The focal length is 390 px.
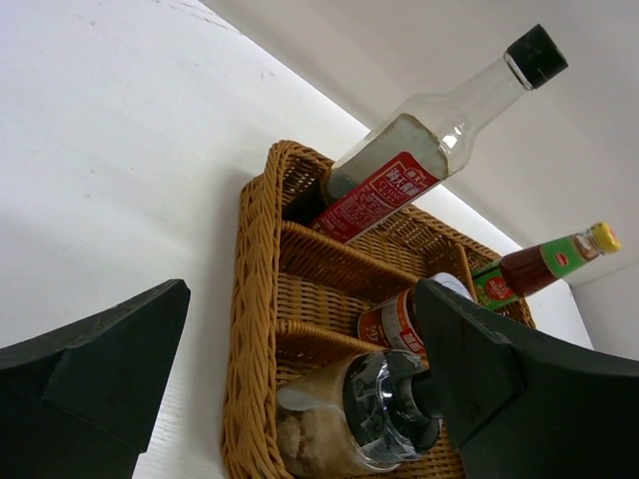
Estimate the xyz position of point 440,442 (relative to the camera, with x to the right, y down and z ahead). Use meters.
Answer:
(0.123, 0.189, 0.369)

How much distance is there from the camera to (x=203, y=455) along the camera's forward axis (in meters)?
0.246

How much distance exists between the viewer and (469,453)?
9.9cm

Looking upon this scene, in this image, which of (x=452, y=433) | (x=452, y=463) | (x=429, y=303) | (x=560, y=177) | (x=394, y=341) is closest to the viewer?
(x=452, y=433)

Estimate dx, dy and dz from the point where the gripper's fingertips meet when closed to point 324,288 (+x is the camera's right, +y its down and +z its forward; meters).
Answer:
(0.017, 0.025, 0.224)

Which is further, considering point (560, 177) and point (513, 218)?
point (513, 218)

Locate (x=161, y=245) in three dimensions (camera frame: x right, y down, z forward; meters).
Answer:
(-0.116, 0.001, 0.300)

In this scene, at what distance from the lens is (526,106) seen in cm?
60.2

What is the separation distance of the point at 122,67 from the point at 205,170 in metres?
0.126

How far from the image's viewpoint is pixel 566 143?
64.0 cm

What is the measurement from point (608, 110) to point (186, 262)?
660 mm

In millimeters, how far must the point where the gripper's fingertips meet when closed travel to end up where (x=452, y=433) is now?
70

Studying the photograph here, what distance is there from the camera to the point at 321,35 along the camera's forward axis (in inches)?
22.05

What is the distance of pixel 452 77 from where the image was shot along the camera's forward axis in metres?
0.582

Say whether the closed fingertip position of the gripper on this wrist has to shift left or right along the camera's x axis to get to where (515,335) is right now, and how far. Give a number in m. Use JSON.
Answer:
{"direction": "right", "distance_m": 0.051}

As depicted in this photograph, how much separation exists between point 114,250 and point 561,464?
28.0 cm

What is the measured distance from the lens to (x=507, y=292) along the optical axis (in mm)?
439

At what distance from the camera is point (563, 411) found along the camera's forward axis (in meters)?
0.062

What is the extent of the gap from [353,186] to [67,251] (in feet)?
0.673

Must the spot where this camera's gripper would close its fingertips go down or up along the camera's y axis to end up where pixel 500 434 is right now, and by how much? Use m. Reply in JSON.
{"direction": "down", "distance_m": 0.024}

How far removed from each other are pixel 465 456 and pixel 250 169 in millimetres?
348

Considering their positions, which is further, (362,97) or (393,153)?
(362,97)

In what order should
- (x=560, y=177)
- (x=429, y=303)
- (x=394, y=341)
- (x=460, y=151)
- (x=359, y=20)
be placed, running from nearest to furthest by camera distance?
(x=429, y=303)
(x=460, y=151)
(x=394, y=341)
(x=359, y=20)
(x=560, y=177)

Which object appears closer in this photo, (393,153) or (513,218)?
(393,153)

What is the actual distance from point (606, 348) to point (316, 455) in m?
0.858

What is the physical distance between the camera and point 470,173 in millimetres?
709

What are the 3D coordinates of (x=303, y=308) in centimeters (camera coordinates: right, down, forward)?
(-0.8, 5.7, 34.6)
